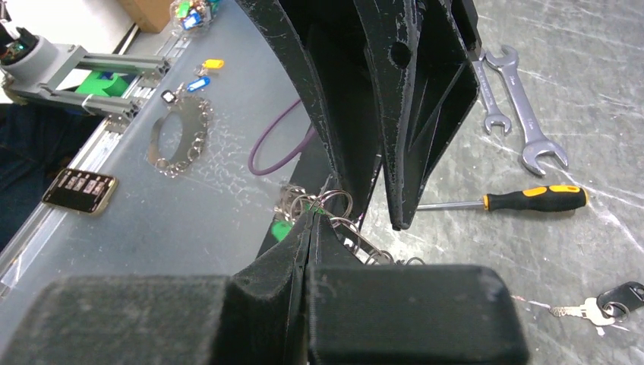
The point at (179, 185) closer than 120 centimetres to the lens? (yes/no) Yes
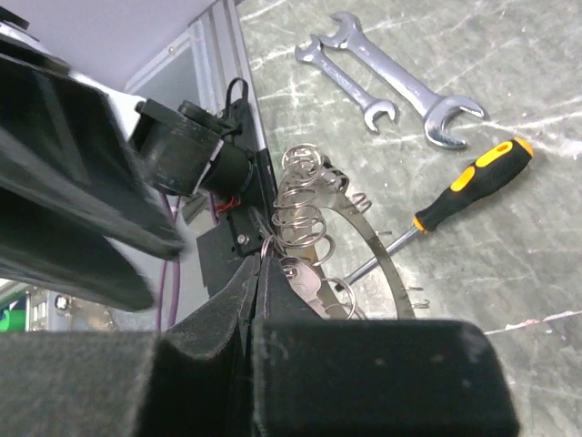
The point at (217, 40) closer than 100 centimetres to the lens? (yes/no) Yes
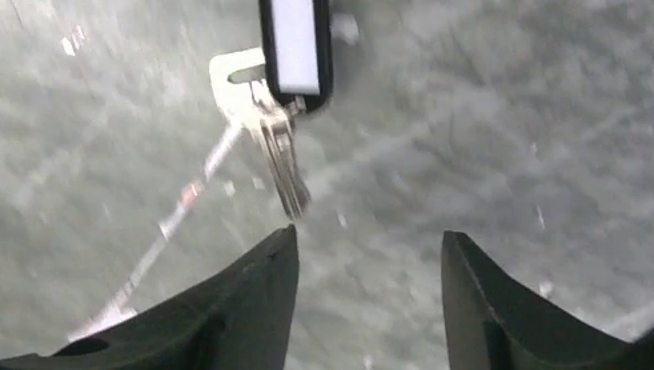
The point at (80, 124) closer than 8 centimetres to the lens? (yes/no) No
